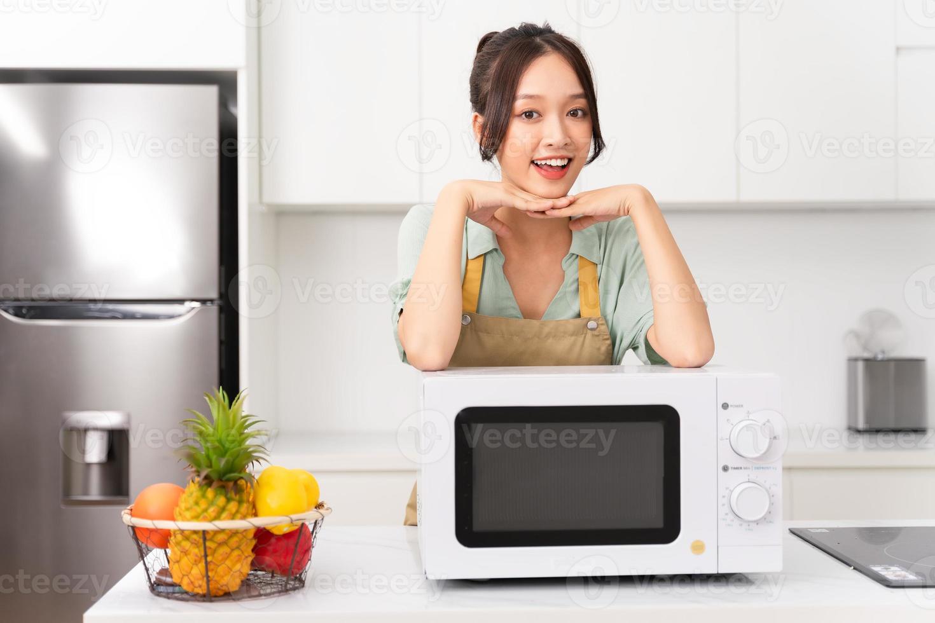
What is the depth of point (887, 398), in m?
2.180
